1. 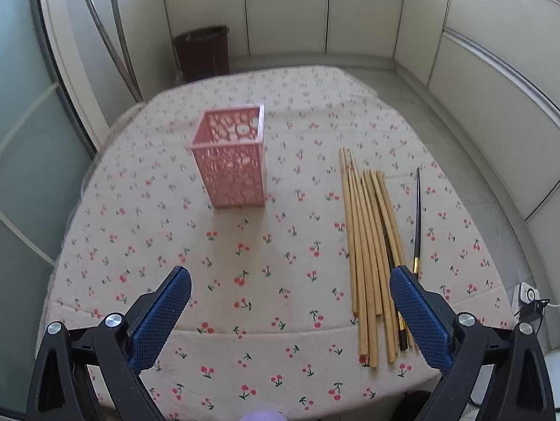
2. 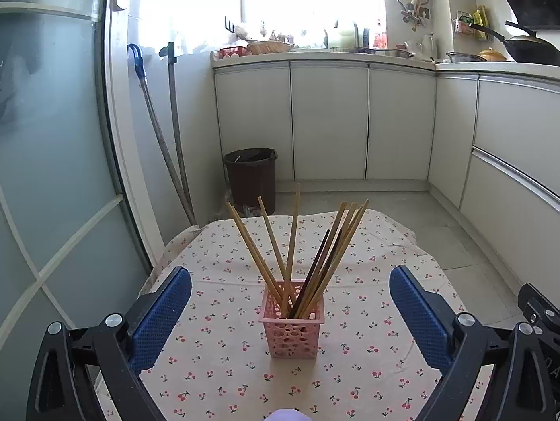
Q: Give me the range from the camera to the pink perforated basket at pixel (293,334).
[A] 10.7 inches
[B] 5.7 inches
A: A
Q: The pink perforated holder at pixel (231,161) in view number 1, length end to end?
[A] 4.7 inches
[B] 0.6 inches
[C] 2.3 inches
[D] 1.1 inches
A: A
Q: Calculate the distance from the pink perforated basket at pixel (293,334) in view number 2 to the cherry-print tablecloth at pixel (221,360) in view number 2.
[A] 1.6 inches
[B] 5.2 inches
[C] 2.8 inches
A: B
